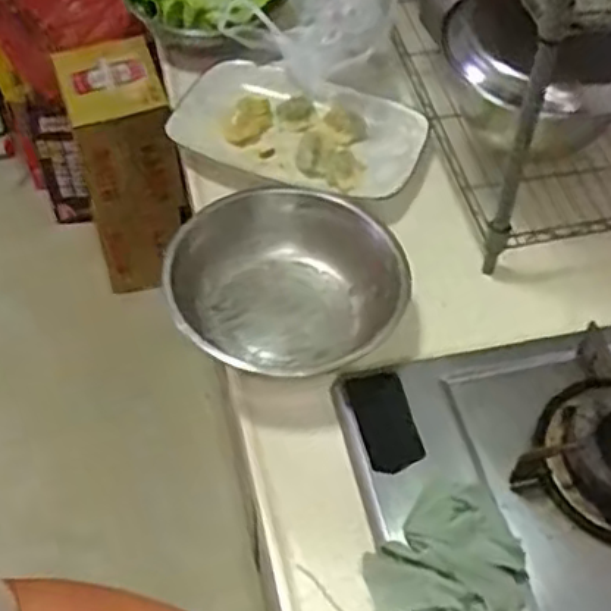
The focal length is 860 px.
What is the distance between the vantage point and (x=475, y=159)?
95.7cm

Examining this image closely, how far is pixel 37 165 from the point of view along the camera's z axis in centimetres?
203.6

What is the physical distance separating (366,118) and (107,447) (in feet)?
4.476

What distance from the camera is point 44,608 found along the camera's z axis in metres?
0.410

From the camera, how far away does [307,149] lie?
99.7cm

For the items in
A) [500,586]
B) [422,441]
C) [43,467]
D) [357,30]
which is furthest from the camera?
[43,467]

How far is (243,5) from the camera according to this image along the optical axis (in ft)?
3.425

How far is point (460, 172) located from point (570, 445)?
36.8cm

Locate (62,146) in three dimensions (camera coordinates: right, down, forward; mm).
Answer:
(-540, -354, 1898)

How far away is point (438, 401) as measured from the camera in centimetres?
79.7

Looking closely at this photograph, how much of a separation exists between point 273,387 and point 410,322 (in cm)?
14.3

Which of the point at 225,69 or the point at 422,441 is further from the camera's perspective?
the point at 225,69

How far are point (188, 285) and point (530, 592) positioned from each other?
0.420m

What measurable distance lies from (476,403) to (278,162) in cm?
37.0

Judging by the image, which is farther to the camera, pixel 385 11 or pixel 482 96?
pixel 385 11

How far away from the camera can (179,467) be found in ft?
7.088

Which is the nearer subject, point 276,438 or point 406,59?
point 276,438

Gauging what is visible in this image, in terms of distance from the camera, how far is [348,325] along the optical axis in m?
0.888

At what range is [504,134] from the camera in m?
0.912

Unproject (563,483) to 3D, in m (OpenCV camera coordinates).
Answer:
(0.218, 0.151, 0.741)

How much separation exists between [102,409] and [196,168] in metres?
1.256

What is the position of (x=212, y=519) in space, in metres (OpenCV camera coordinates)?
(-0.233, 0.532, 2.163)

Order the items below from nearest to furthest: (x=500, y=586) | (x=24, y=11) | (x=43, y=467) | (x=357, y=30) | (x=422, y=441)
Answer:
(x=500, y=586) → (x=422, y=441) → (x=357, y=30) → (x=24, y=11) → (x=43, y=467)
